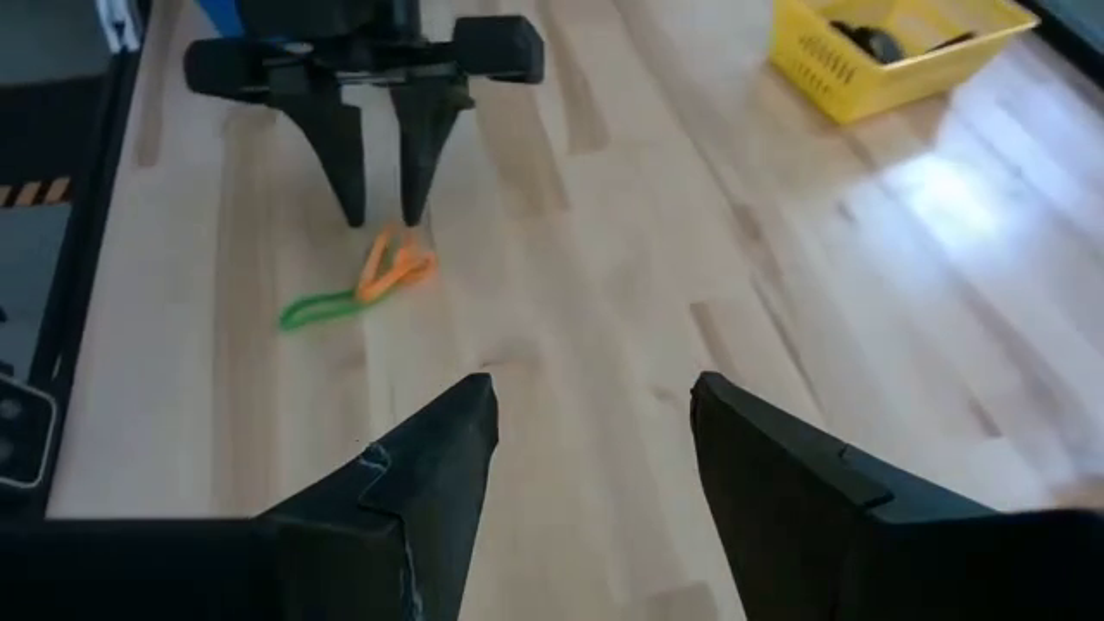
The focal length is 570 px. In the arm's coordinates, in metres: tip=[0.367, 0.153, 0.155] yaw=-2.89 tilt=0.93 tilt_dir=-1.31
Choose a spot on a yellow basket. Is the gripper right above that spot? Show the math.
Yellow basket: at (856, 87)
Where the gripper would land: (576, 552)
Offset right in the picture ≈ 0.192 m
Offset up in the picture ≈ 0.284 m
Picture right, in the arm's axes = (cos(yaw), sin(yaw)) = (cos(-2.89), sin(-2.89)) = (-0.969, -0.249)
Picture up, in the arm's axes = (-sin(yaw), cos(yaw)) = (0.249, -0.969)
Move = offset right × picture right + offset up × picture up = 0.192 × (-0.969, -0.249) + 0.284 × (0.249, -0.969) = (-0.115, -0.323) m
Goal = tip + move = (0.367, 0.153) + (-0.115, -0.323) = (0.252, -0.170) m
Length of the move = √((-0.115)² + (-0.323)²) = 0.343 m
Lined up (within 0.02 m)? 0.343 ≥ 0.02, so no
